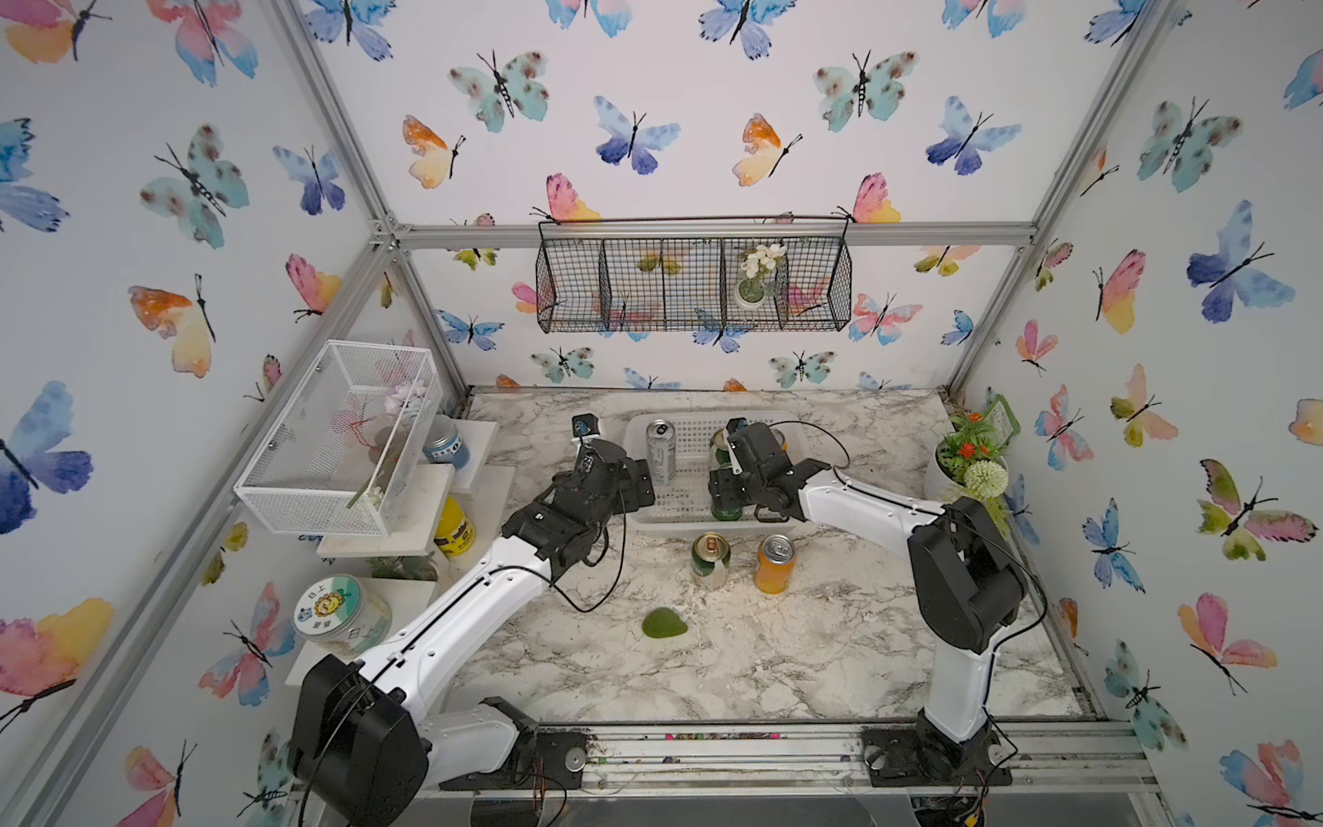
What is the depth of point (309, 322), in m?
0.781
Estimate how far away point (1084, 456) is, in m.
0.869
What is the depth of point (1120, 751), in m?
0.768
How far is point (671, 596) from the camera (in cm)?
91.4
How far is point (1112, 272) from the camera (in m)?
0.812
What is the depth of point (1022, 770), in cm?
74.7
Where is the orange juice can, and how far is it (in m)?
(775, 554), 0.845 m
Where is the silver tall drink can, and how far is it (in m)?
(661, 433), 0.959 m
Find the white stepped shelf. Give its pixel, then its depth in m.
(408, 561), 0.851 m
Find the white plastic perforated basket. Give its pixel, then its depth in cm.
(682, 504), 102.9 cm
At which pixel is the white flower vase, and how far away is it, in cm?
(751, 289), 97.2 cm
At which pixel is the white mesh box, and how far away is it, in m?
(364, 416), 0.926 m
